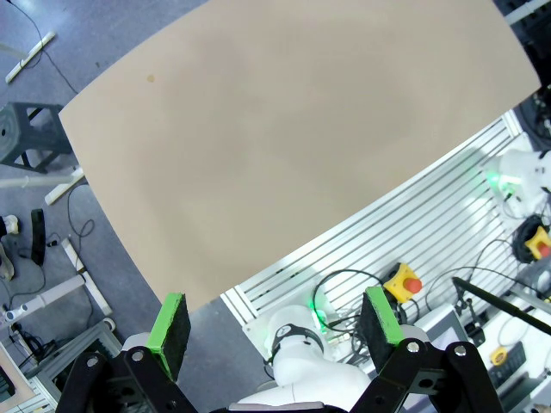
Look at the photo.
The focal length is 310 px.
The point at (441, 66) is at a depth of 0.62 metres.
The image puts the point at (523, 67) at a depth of 0.61 metres.
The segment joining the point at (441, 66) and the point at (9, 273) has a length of 2.53 metres.
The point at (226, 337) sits 1.63 metres from the camera.
